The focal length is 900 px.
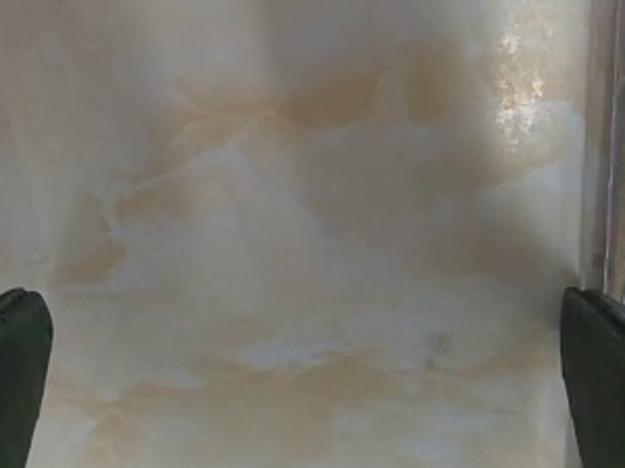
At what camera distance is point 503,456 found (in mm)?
162

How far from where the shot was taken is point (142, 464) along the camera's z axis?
0.17 metres

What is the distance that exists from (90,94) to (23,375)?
4.5cm

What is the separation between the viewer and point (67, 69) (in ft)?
0.46

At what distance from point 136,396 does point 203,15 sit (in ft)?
0.23

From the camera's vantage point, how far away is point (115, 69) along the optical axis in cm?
14.0

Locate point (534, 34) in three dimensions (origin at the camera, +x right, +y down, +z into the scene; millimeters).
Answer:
(33, -30, 132)

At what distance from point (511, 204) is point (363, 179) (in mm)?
24

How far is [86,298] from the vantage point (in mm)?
157

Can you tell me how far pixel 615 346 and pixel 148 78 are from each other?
0.08 meters

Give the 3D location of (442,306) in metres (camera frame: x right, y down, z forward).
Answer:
(0.022, 0.012, 0.151)

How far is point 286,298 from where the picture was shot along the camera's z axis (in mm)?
153

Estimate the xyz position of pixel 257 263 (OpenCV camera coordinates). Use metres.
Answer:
(-0.009, 0.005, 0.151)

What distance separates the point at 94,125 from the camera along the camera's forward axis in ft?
0.47

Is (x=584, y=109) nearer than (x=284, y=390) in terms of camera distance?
Yes

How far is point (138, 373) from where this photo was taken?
0.16m

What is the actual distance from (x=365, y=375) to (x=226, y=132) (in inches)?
1.94

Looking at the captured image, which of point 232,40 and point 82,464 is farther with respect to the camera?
point 82,464

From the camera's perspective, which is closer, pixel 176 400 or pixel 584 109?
pixel 584 109

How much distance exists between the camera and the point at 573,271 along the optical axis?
0.481 ft

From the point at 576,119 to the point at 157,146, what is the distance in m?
0.07
